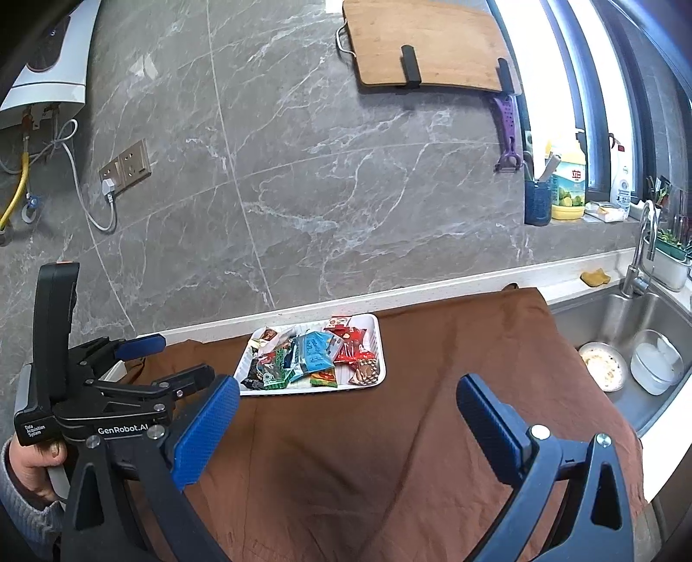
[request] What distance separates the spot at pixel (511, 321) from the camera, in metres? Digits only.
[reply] 0.460
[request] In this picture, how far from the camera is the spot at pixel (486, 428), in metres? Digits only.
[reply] 0.077
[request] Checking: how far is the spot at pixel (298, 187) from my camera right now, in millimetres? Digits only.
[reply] 446
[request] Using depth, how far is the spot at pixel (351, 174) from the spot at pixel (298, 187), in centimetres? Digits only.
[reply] 9.7
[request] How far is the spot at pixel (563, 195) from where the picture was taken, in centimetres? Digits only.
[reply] 46.4
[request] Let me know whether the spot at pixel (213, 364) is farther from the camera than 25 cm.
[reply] Yes
